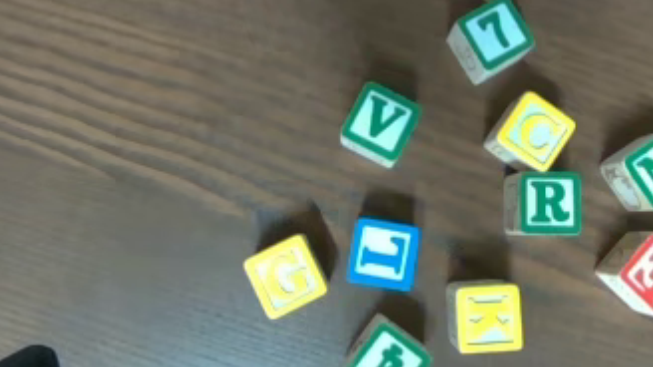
| estimated width of the blue-framed cube at (385, 242) (centimeters) | 3.2 |
| range to the blue-framed cube at (385, 242) (centimeters) | 30.4 |
